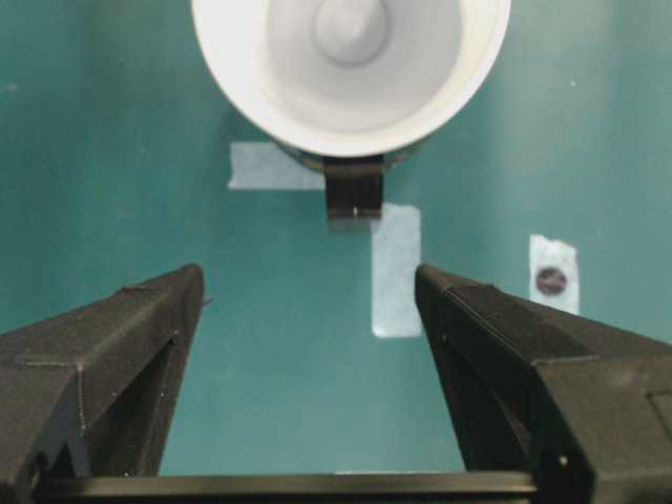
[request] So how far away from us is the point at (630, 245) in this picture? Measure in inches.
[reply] 9.7
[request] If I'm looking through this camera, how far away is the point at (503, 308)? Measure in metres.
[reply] 0.112
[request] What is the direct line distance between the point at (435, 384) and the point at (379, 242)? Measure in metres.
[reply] 0.056
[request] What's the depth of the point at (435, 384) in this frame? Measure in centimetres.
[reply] 24.4
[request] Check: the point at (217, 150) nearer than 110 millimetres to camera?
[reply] nope
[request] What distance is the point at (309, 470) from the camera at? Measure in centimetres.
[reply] 24.2
